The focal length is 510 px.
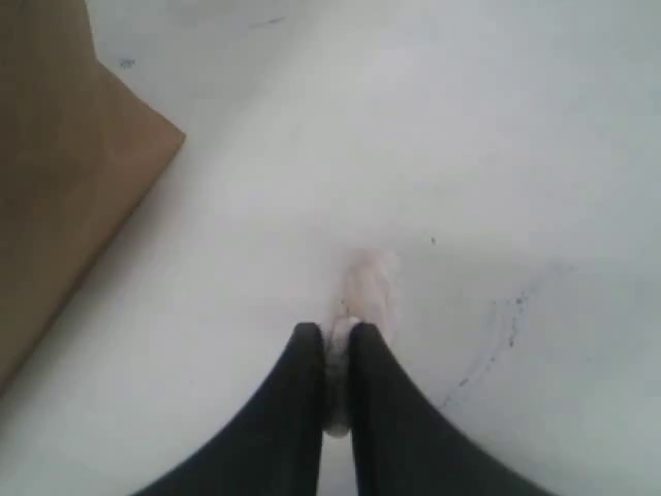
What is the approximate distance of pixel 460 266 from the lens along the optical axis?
150mm

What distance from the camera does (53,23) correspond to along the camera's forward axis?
0.110m

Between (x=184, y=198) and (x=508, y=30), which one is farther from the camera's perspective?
(x=508, y=30)

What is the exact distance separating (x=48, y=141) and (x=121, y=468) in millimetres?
82

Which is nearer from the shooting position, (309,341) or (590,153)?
(309,341)

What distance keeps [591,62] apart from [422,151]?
0.077 metres

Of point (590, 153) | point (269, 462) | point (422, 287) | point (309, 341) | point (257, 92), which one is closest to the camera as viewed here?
point (269, 462)

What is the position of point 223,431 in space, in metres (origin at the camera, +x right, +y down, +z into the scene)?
(-0.015, 0.028, 0.076)

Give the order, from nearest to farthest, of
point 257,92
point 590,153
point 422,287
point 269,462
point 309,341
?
point 269,462 < point 309,341 < point 422,287 < point 590,153 < point 257,92

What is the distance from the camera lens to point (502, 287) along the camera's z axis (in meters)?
0.145

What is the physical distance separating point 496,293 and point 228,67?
148mm

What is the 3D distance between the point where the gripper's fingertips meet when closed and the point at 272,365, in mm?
27

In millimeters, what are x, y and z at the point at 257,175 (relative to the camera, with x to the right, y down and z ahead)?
(-25, -24, 181)

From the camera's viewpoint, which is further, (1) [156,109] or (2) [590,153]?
(1) [156,109]

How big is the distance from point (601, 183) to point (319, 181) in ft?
0.296

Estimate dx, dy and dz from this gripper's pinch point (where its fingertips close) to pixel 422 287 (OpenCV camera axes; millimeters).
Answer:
(25, -19, 28)

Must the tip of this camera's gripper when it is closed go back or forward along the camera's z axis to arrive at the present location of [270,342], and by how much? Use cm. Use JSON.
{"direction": "forward", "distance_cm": 2.4}

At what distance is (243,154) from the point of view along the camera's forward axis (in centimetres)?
18.8

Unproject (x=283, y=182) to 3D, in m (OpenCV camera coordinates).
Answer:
(-0.016, -0.021, 0.178)

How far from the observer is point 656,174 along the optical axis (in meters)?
0.160

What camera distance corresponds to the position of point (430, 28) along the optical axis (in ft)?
0.715

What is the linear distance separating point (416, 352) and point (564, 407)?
0.121 ft

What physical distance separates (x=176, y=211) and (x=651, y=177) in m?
0.155

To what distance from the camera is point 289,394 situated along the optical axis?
86mm

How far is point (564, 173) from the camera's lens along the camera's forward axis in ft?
0.542

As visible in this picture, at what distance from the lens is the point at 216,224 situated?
0.171 meters

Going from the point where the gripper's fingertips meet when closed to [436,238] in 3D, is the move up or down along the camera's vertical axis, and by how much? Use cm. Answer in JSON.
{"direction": "up", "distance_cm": 3.3}
